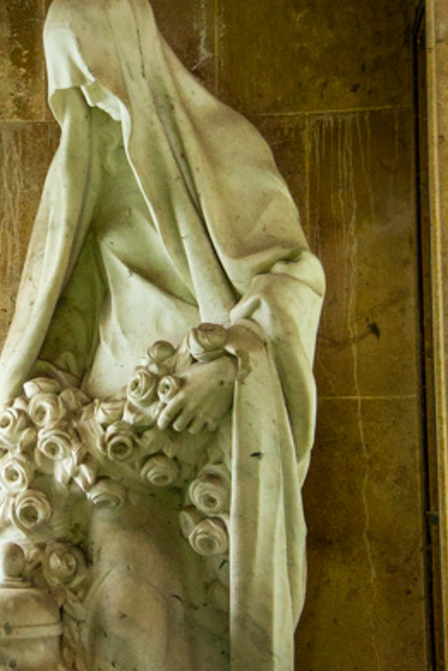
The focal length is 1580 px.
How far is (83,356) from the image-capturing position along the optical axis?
4029mm

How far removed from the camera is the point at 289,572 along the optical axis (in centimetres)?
365

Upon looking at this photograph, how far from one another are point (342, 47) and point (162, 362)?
1.59 metres

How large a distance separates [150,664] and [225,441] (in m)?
0.53

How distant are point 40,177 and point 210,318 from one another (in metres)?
1.23

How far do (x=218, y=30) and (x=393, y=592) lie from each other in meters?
1.75

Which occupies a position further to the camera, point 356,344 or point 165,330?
point 356,344

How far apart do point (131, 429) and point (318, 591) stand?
124 centimetres

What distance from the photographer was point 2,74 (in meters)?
4.83

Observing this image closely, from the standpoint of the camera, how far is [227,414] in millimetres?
3619

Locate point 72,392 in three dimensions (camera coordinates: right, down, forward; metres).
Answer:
(-0.36, 0.14, 3.77)

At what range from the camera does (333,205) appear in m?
4.70

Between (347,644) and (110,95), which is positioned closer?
(110,95)

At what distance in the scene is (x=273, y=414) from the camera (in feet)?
11.8

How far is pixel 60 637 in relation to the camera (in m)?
3.43

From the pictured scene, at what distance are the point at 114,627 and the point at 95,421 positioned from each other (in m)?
0.46

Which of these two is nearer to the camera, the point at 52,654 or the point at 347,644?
the point at 52,654

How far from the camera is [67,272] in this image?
3950 mm

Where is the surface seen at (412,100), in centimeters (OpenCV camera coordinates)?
(55, -69, 465)

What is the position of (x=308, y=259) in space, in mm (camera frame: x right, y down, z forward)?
(201, -182, 3802)

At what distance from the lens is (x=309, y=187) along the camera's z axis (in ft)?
15.5
